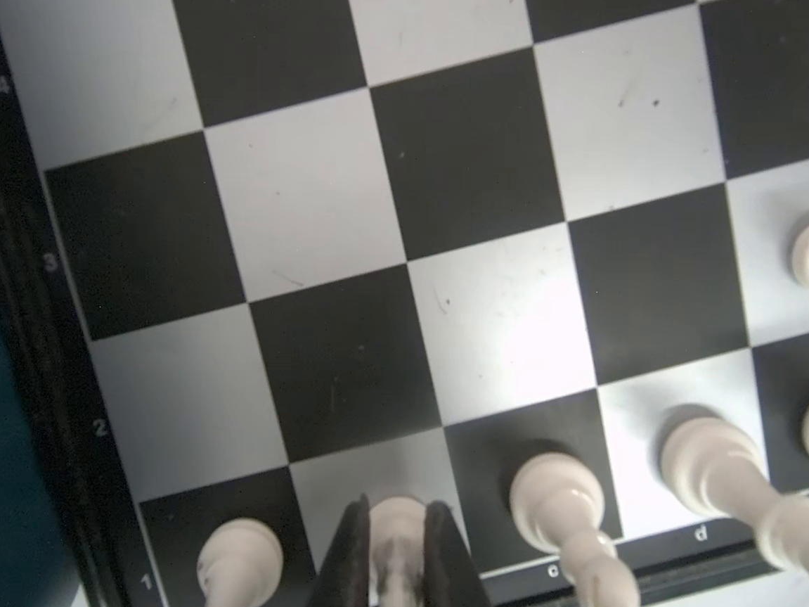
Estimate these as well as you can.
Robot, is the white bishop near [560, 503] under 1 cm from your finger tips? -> nope
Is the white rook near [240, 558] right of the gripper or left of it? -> left
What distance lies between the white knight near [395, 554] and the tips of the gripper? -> 3 mm
